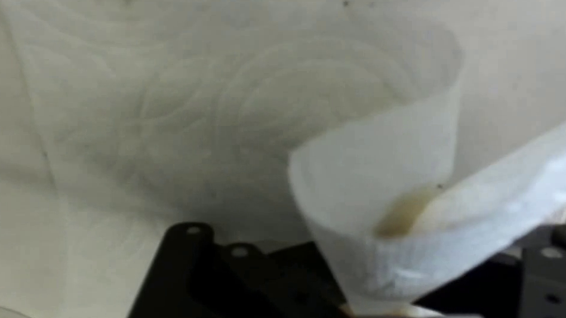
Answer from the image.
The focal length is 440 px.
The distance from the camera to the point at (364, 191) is 13.1 centimeters.
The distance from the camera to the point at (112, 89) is 12.0 centimeters.
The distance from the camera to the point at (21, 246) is 14.8 centimeters.
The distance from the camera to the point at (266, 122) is 12.2 centimeters.
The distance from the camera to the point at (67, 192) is 13.6 centimeters.
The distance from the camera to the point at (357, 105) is 11.9 centimeters.
